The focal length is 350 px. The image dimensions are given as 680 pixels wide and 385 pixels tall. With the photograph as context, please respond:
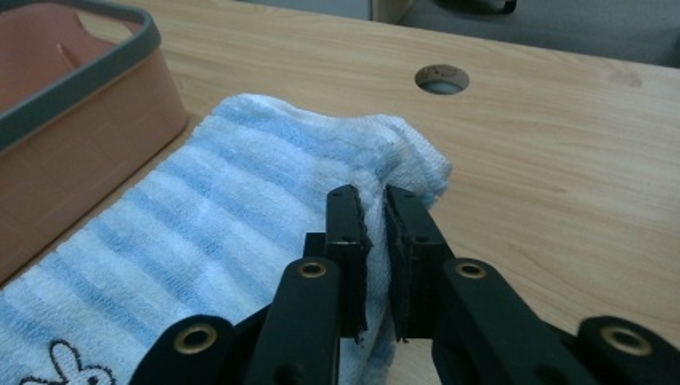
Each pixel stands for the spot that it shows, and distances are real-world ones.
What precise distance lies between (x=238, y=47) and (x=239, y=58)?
25 millimetres

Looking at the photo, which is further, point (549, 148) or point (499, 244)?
point (549, 148)

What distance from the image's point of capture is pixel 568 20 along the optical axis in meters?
1.463

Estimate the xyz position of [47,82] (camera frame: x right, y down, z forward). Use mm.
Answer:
(-291, -111, 345)

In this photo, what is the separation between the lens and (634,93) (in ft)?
0.937

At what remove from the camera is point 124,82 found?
0.233 m

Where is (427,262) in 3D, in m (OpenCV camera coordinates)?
(0.019, 0.015, 0.076)

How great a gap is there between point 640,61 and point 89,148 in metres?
1.684

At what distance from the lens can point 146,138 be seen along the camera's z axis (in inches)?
10.54

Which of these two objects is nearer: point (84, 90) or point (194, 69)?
point (84, 90)

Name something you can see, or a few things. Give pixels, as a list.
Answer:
- towel (265, 183)

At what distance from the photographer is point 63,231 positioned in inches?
9.38

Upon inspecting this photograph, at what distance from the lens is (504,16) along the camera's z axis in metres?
1.527

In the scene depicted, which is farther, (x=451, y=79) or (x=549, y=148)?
(x=451, y=79)

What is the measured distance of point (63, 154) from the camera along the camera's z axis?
21.7 cm

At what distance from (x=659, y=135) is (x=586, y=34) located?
1494 mm

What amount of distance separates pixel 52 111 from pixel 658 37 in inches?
73.80

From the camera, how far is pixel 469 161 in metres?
0.253
